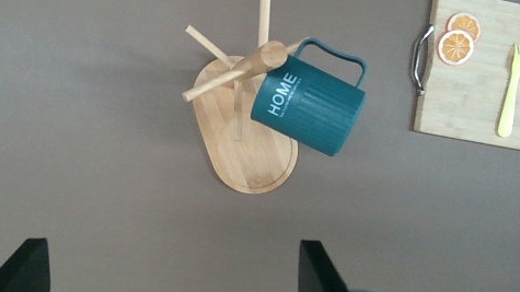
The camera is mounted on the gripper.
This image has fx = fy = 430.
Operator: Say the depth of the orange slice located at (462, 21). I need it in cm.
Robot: 68.5 centimetres
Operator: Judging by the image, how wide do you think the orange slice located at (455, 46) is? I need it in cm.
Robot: 5.7 centimetres
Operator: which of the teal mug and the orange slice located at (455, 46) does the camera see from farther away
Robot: The orange slice
